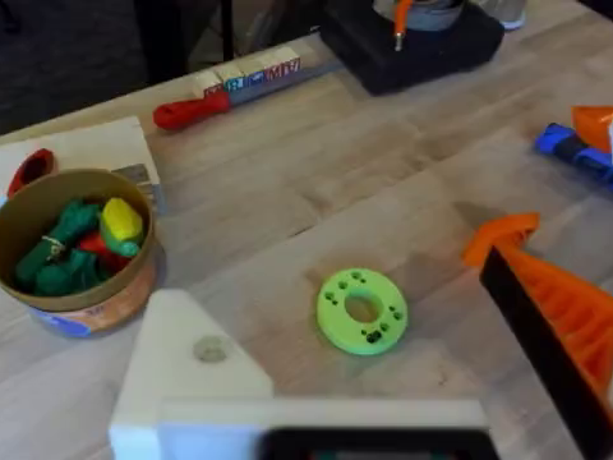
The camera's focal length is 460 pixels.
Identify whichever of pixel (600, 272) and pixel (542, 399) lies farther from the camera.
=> pixel (600, 272)
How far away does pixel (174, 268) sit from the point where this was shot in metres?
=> about 0.486 m
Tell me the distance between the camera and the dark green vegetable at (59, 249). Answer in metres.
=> about 0.405 m
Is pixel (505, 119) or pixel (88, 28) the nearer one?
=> pixel (505, 119)
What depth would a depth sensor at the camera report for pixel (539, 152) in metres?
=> about 0.649 m
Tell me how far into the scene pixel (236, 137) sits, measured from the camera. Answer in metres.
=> about 0.610 m
